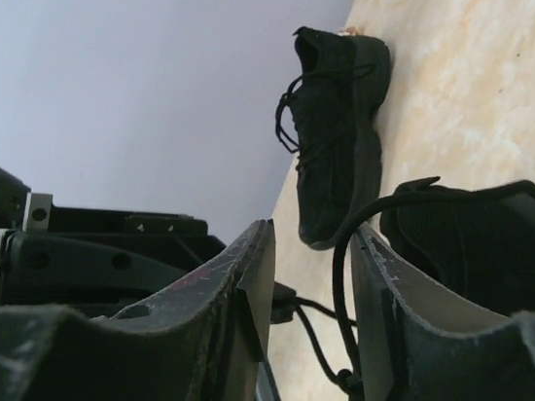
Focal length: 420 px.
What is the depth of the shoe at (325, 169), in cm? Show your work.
Physical span ≈ 25.7 cm
Opposite edges: (318, 249), (338, 35)
Span in pixels = sqrt((338 - 318)^2 + (249 - 35)^2) = 215 px
Depth = focal length * physical span / span in pixels = 420 * 25.7 / 215 = 50.2 cm
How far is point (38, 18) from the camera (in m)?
0.66
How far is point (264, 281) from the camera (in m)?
0.13
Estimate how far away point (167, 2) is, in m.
0.71
